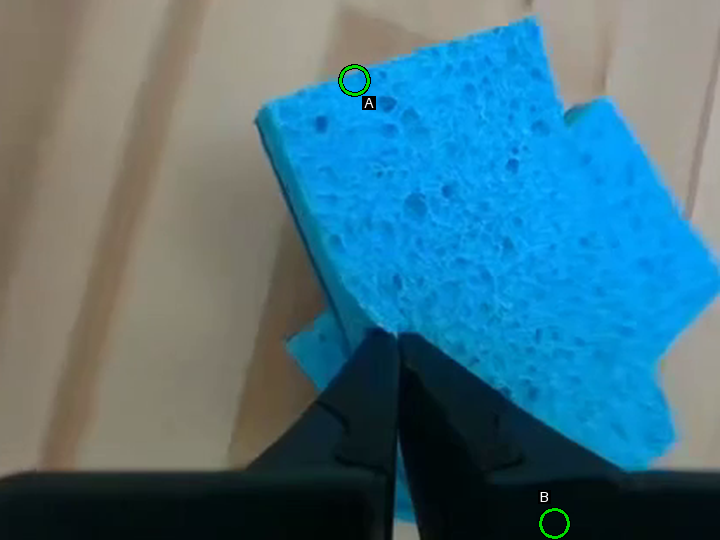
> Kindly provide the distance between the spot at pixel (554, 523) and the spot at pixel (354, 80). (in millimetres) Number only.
90
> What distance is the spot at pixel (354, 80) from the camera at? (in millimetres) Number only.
111
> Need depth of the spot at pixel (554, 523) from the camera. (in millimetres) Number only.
44
